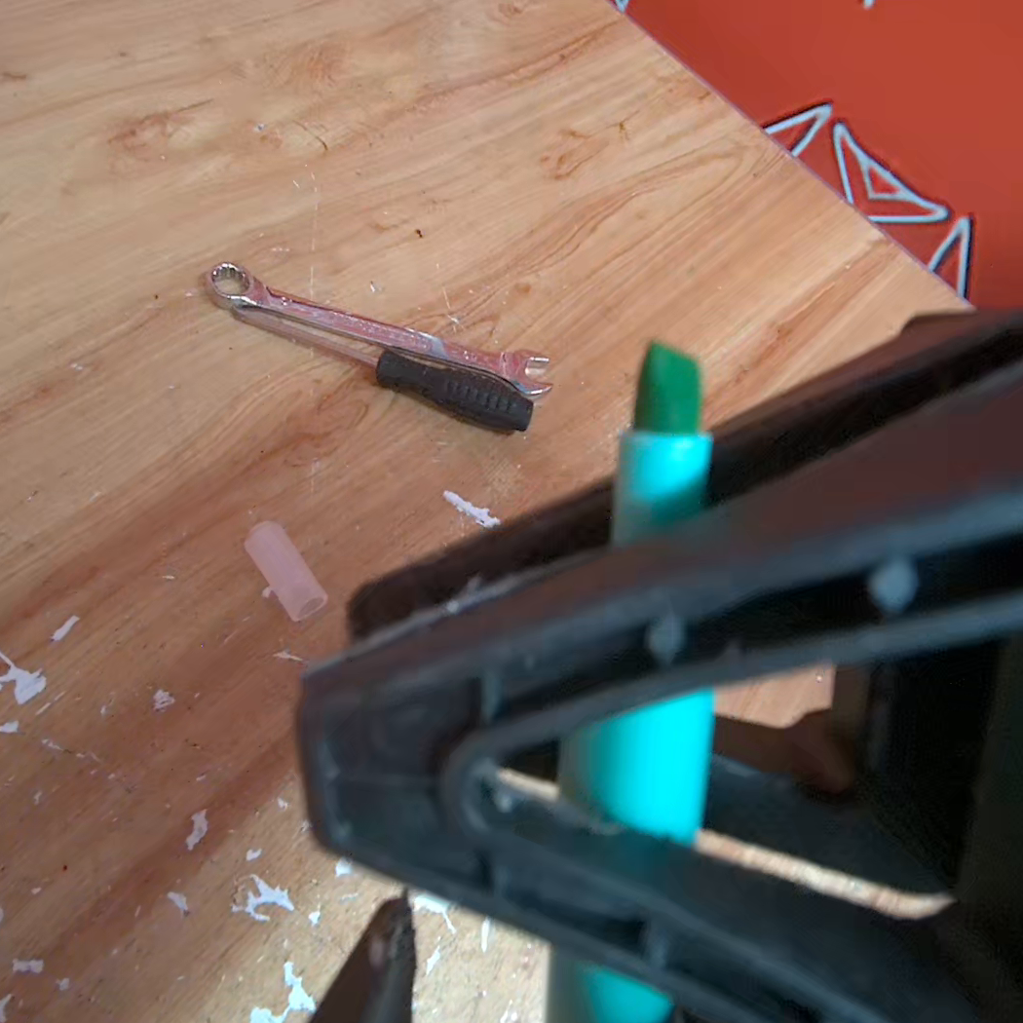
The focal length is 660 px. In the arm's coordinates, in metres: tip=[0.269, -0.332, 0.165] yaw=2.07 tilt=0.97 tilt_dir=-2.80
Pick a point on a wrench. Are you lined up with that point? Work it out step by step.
Wrench: pixel (366, 327)
Going straight down, the gripper lands at: (522, 934)
Offset right in the image ≈ -0.045 m
Offset up in the image ≈ 0.241 m
Image right, in the arm's axes = (cos(yaw), sin(yaw)) = (cos(2.07), sin(2.07)) = (-0.479, 0.878)
Image up, in the arm's axes = (-sin(yaw), cos(yaw)) = (-0.878, -0.479)
Move = offset right × image right + offset up × image up = -0.045 × (-0.479, 0.878) + 0.241 × (-0.878, -0.479) = (-0.190, -0.155) m
New position = tip + move = (0.269, -0.332) + (-0.190, -0.155) = (0.079, -0.487) m
Length of the move = √((-0.190)² + (-0.155)²) = 0.245 m
Lined up (within 0.02 m)? 0.245 ≥ 0.02, so no
